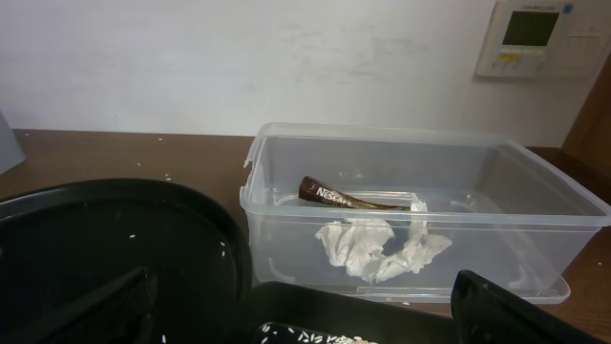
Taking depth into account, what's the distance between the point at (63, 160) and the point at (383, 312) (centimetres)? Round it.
55 centimetres
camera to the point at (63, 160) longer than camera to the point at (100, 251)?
Yes
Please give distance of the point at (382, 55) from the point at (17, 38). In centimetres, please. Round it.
62 centimetres
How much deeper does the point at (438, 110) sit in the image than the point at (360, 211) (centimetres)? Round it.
34 centimetres
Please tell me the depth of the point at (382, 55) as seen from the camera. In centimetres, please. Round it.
54 centimetres
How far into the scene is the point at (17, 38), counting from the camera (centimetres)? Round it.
52 centimetres
